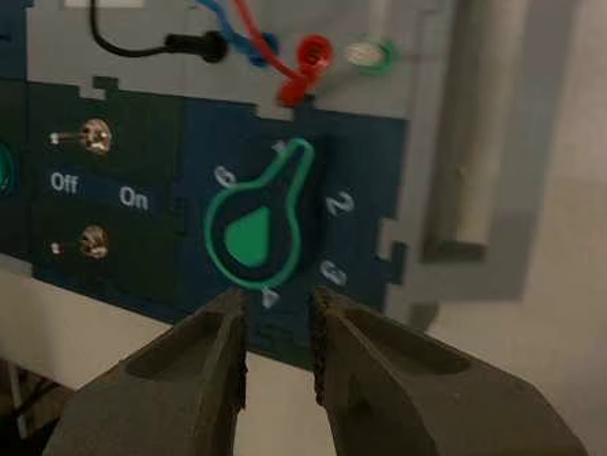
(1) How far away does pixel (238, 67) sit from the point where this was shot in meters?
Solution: 0.235
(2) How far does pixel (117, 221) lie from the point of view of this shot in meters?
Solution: 0.278
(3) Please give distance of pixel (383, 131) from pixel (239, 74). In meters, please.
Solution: 0.065
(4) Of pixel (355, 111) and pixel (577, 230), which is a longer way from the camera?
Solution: pixel (577, 230)
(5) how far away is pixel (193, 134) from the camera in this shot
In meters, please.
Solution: 0.251
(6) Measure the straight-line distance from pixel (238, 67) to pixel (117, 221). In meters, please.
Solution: 0.100
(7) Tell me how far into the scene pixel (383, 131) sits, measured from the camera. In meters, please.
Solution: 0.216
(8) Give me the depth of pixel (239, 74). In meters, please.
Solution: 0.235
